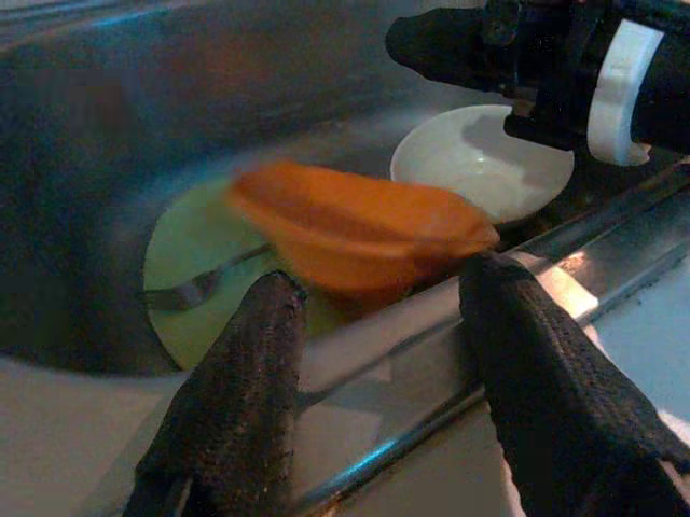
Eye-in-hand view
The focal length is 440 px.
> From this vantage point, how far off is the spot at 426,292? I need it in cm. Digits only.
11.6
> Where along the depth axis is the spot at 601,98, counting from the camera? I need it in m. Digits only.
0.131
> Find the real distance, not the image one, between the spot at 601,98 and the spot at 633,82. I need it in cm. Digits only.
0.9
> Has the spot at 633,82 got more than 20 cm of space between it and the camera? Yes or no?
No
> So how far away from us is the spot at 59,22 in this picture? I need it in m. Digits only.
0.315
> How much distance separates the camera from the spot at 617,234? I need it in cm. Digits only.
14.0
